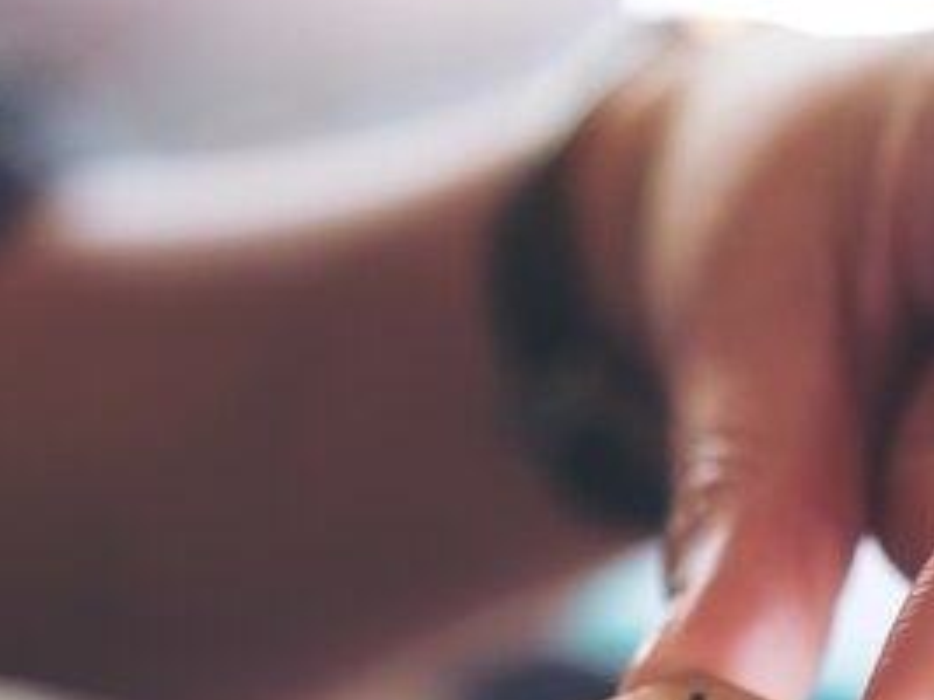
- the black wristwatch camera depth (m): 0.467
